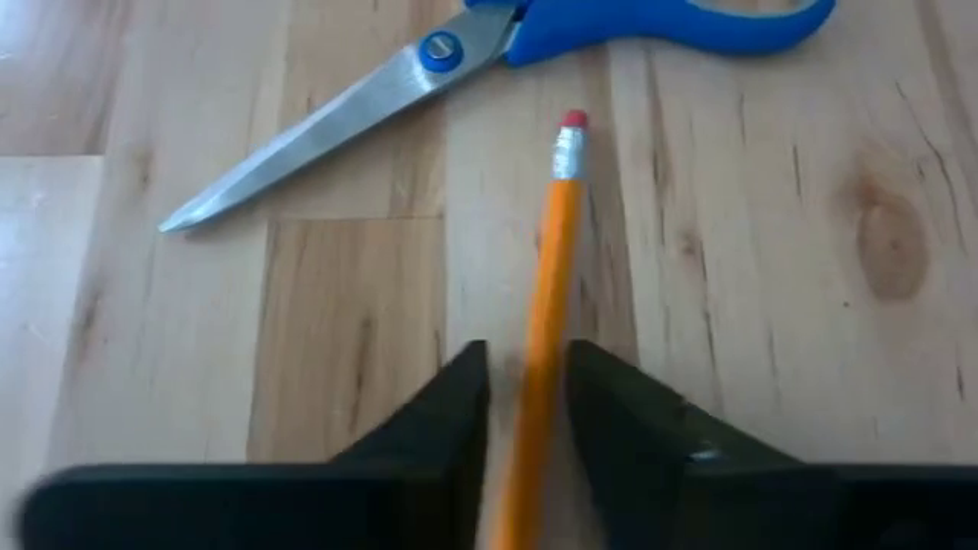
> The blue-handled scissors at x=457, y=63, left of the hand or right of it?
left
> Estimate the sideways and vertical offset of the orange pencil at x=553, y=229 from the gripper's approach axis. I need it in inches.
right by 0.2 in / up by 1.0 in
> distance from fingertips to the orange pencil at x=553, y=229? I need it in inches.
about 1.3 in
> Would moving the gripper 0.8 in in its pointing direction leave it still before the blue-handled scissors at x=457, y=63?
yep
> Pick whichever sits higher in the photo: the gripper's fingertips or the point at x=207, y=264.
the point at x=207, y=264
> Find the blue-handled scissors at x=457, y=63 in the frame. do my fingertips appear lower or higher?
lower
